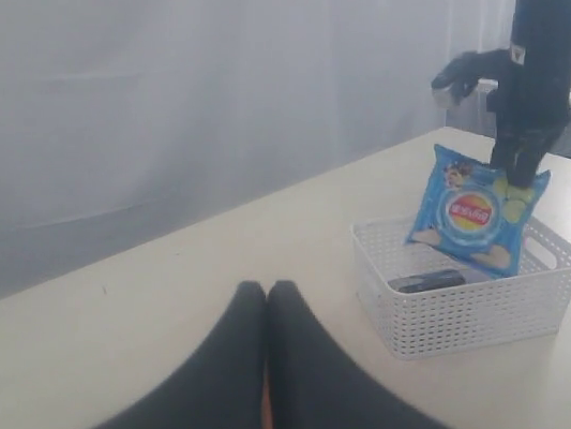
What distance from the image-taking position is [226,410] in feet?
0.22

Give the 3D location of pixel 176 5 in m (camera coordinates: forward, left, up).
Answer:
(0.928, 0.196, 0.374)

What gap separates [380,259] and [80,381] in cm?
34.9

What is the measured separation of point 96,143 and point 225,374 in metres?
0.96

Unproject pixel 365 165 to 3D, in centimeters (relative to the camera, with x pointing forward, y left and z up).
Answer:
(94.4, -14.4, 8.7)

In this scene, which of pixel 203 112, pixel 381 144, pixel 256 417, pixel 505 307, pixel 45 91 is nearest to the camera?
pixel 256 417

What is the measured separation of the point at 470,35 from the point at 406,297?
1.18 metres

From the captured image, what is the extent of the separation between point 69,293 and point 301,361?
2.113 feet

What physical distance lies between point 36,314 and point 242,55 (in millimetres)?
635

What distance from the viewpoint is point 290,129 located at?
1.19 meters

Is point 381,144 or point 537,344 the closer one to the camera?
point 537,344

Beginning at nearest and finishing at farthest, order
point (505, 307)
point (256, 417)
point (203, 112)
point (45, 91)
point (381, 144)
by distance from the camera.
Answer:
1. point (256, 417)
2. point (505, 307)
3. point (45, 91)
4. point (203, 112)
5. point (381, 144)

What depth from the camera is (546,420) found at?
0.46 m

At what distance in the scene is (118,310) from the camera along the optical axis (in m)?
0.62

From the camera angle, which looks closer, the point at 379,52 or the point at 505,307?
the point at 505,307

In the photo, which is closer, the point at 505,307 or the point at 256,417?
the point at 256,417

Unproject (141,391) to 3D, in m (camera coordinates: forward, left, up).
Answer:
(0.517, 0.139, -0.170)

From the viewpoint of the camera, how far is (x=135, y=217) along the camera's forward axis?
1074mm

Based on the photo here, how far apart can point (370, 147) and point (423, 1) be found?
1.219ft

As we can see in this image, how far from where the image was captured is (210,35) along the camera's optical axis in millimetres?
986

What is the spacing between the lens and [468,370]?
0.52 meters

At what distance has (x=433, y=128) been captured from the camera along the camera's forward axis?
149.1 centimetres

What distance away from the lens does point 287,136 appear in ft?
3.90
